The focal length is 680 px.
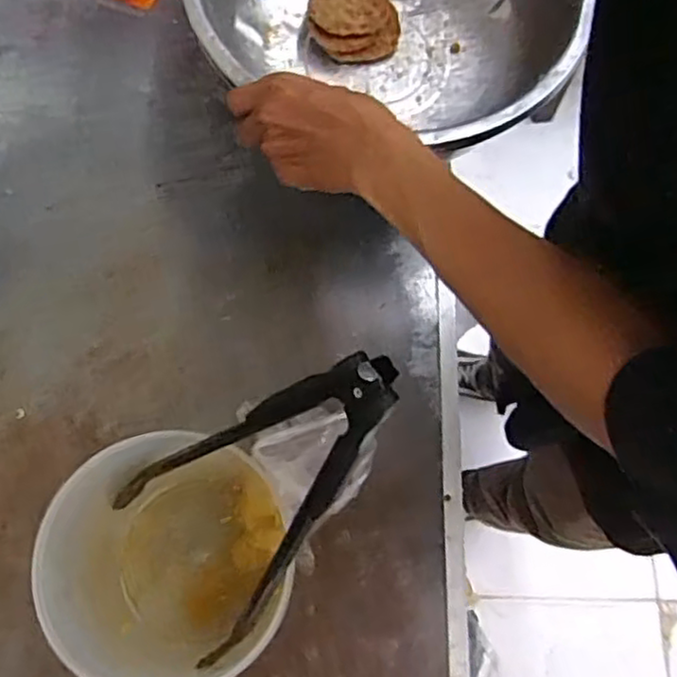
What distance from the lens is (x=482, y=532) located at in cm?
138.8

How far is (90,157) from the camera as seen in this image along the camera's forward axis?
67.1 centimetres

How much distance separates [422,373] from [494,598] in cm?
92.2

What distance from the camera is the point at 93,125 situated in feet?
2.22

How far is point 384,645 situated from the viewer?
21.82 inches

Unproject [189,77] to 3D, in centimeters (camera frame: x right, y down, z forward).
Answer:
(-15.3, -26.8, 69.7)

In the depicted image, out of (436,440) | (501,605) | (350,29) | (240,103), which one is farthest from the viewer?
(501,605)

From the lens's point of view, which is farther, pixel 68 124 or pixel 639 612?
pixel 639 612

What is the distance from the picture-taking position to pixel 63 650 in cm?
42.6

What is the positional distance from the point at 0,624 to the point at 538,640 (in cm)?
111.3

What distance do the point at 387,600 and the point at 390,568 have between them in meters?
0.03

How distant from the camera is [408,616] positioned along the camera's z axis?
563 millimetres

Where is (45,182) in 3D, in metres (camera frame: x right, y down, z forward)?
(-0.286, -0.153, 0.662)

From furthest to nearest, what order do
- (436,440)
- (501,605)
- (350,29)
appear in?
(501,605) > (350,29) > (436,440)

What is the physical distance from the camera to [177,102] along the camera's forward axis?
0.69 meters

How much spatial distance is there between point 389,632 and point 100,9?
2.203ft

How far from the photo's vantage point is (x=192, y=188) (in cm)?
67.1

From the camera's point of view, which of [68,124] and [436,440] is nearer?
[436,440]

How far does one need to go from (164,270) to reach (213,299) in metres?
0.06

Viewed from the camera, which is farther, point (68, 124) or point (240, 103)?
point (68, 124)

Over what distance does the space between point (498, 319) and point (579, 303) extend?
0.151ft

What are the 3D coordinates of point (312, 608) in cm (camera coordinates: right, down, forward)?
(-2.1, 22.1, 56.0)

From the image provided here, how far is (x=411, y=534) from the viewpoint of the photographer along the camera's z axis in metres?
0.58
